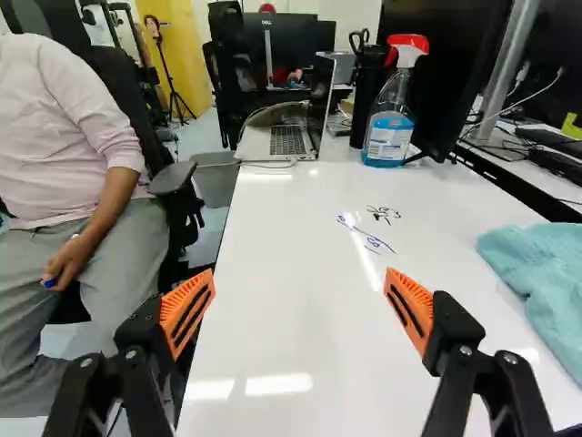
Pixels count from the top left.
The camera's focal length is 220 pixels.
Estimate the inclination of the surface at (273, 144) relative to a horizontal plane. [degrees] approximately 3 deg
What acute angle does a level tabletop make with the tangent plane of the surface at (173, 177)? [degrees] approximately 5 deg
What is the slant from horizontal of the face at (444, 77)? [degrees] approximately 89 deg
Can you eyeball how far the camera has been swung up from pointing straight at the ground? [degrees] approximately 54 deg
